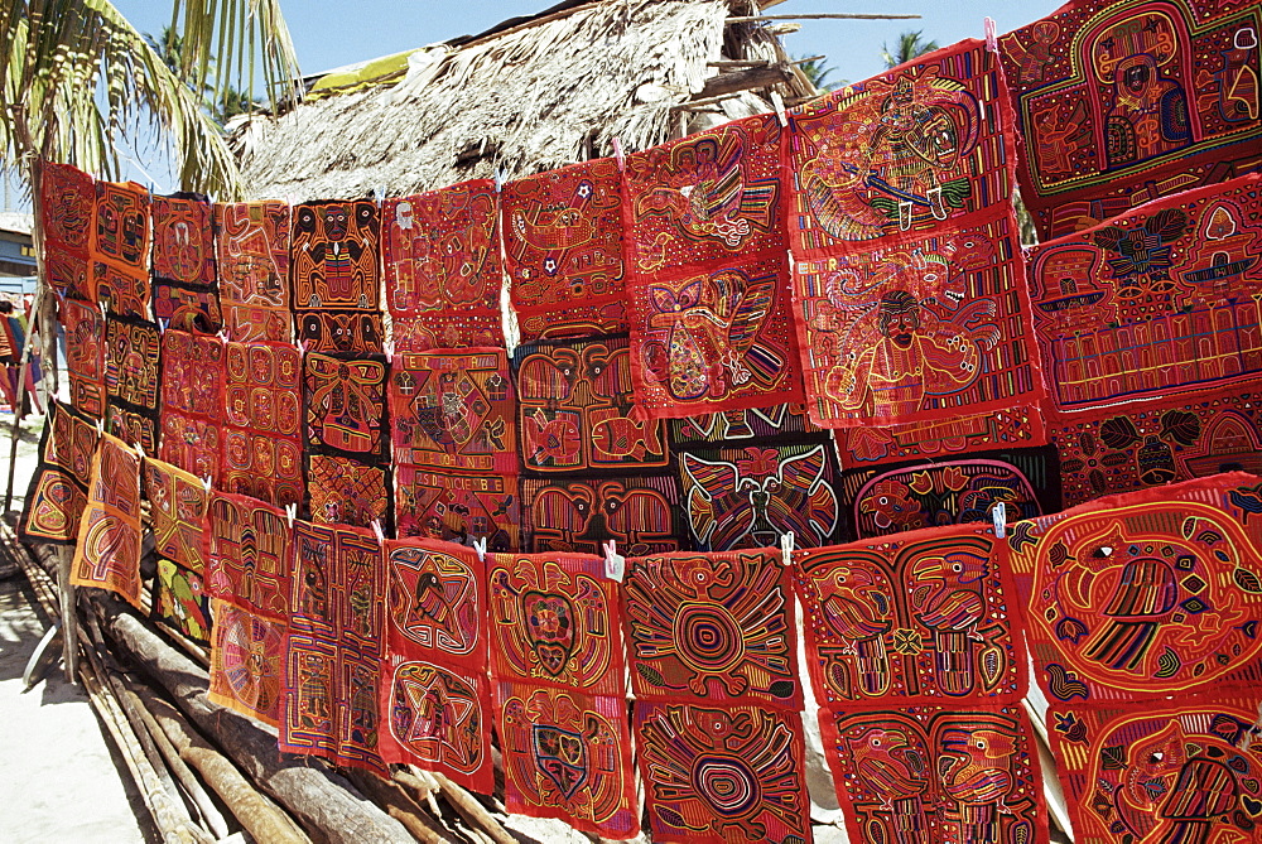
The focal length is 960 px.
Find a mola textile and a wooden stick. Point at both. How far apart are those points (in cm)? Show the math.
Mola textile: pixel (910, 246), depth ≈ 172.7 cm
Wooden stick: pixel (818, 17), depth ≈ 433.3 cm
Offset in the image plane ≈ 155.0 cm
Depth offset = 433.3 − 172.7 = 260.6 cm
Straight-line distance = √(offset in the image plane² + depth offset²) = √(155.0² + 260.6²) = 303.2 cm
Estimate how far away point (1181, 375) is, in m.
1.571
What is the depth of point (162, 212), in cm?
296.7
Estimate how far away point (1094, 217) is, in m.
1.649
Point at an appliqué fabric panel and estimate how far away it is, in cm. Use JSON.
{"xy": [913, 621], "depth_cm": 175.1}
